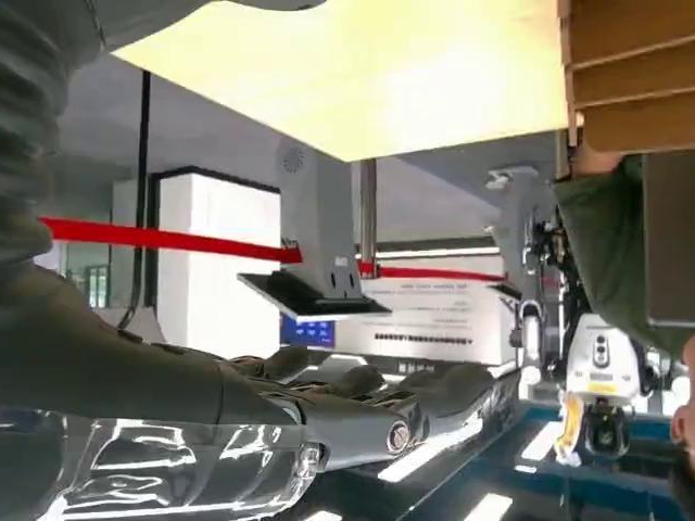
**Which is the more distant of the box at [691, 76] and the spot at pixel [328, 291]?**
the spot at pixel [328, 291]

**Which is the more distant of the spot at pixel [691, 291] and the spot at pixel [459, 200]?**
the spot at pixel [459, 200]

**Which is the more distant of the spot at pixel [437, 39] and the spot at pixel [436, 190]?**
the spot at pixel [436, 190]

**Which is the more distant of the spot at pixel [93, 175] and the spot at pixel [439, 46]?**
the spot at pixel [93, 175]

